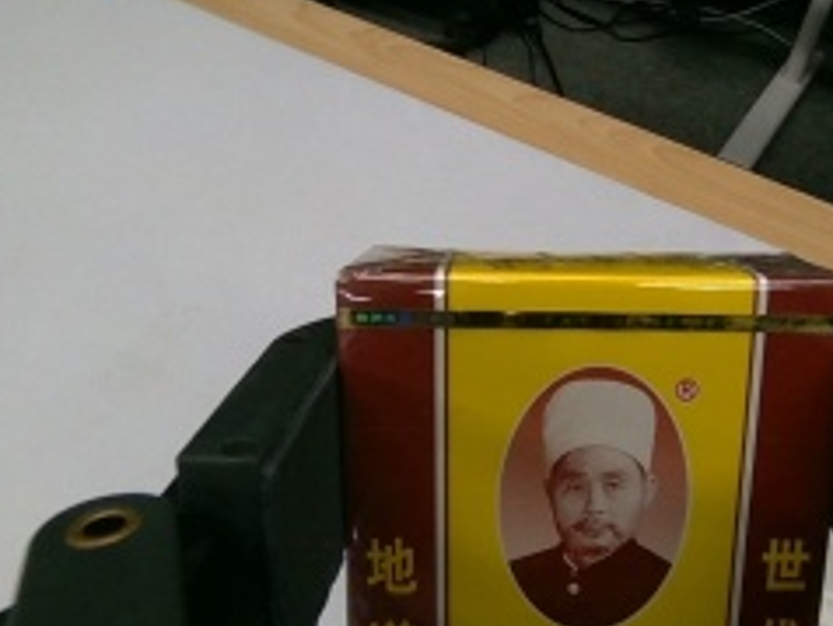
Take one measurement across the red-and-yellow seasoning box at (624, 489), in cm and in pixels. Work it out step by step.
True size ~ 5.6 cm
Endpoints: (348, 489), (831, 489)
Apparent size = 831 - 348 = 483 px
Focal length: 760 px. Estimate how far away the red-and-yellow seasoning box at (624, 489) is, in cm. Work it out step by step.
Distance = focal length * true size / apparent size = 760 * 5.6 / 483 = 8.8 cm
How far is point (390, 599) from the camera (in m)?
0.09
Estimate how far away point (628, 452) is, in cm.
8.7
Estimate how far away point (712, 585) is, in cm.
9.0
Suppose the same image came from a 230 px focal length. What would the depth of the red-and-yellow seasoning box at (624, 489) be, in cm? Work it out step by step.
Distance = focal length * true size / apparent size = 230 * 5.6 / 483 = 2.7 cm
